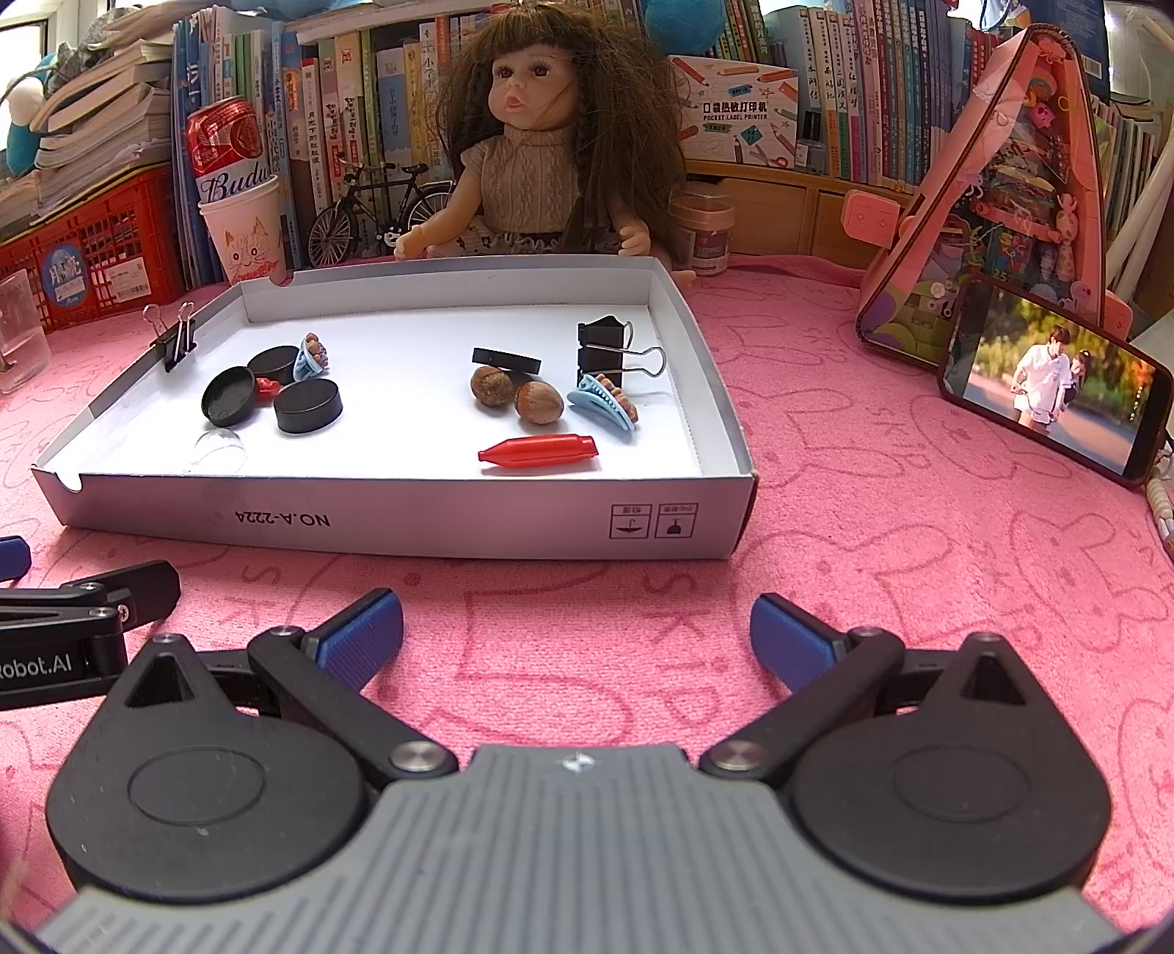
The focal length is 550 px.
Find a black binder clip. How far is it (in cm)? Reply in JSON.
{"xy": [609, 336], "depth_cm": 24.5}
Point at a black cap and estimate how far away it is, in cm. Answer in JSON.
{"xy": [230, 398], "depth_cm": 23.6}
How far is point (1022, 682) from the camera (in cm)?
6.1
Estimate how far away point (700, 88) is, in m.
0.375
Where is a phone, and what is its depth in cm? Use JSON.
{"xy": [1021, 362], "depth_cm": 24.0}
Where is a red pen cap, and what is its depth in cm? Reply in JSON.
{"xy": [544, 448], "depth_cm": 21.1}
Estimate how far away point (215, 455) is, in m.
0.216
